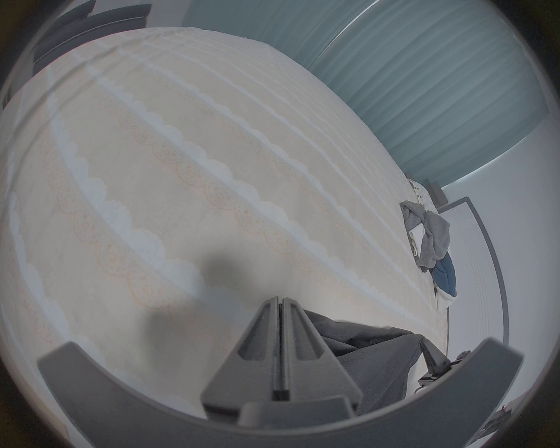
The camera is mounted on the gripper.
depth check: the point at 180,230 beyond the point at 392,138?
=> no
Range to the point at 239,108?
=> Depth: 0.161 m.
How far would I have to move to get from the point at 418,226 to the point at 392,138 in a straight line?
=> ~1.197 m
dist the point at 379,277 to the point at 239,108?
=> Roughly 0.299 m in a straight line.
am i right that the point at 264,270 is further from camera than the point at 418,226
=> no
